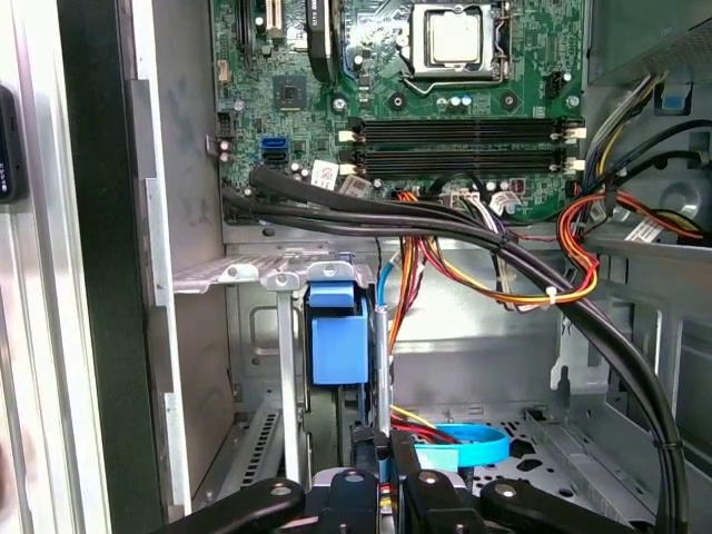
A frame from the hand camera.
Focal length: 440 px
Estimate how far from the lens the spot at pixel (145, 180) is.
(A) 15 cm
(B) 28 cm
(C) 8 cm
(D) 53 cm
A
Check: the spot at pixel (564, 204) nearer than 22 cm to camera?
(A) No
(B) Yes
A
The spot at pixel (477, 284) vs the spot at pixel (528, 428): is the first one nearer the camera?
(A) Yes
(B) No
A
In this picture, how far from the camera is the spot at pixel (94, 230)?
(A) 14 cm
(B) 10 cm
A
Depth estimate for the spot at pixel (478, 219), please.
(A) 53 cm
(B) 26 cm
B
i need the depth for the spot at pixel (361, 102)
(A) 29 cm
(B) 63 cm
A
